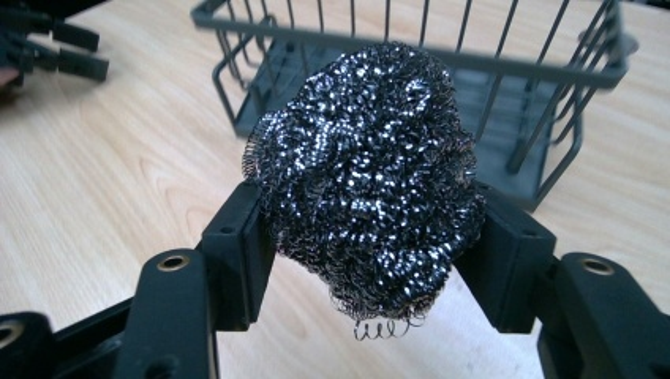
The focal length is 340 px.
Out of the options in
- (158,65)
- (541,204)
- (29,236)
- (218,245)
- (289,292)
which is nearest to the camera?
(218,245)

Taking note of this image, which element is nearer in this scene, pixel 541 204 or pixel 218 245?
pixel 218 245

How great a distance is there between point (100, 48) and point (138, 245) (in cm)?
30.2

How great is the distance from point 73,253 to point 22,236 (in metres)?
0.050

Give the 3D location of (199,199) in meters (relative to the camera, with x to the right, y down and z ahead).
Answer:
(-0.099, 0.008, 0.251)

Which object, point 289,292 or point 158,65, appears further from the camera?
point 158,65

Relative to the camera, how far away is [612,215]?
21.5 centimetres

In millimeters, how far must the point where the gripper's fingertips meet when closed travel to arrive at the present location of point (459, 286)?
116

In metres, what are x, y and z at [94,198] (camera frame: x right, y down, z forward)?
(-0.185, 0.007, 0.262)

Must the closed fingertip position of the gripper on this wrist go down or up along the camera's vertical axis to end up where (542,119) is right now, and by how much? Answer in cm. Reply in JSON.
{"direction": "up", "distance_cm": 4.4}

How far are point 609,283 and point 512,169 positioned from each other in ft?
0.567

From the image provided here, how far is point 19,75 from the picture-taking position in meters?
0.306

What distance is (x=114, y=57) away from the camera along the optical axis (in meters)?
0.386

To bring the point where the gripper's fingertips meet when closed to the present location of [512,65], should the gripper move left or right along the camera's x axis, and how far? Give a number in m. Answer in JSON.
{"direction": "right", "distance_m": 0.072}

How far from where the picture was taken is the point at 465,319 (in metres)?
0.186

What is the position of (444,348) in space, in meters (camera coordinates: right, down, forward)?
(0.058, 0.083, 0.178)

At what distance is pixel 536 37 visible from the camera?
13.35 inches

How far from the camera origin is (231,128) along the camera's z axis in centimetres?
29.5

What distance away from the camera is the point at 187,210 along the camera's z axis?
24.6 cm

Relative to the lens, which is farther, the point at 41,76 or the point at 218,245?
the point at 41,76

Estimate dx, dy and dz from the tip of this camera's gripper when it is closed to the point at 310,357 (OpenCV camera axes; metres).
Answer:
(-0.022, 0.083, 0.069)

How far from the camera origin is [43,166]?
28.8 cm

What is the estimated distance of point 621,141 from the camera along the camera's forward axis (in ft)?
0.825

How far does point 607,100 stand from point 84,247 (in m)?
0.414

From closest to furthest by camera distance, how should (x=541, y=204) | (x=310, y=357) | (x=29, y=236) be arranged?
(x=310, y=357), (x=541, y=204), (x=29, y=236)

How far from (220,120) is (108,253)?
0.136 metres
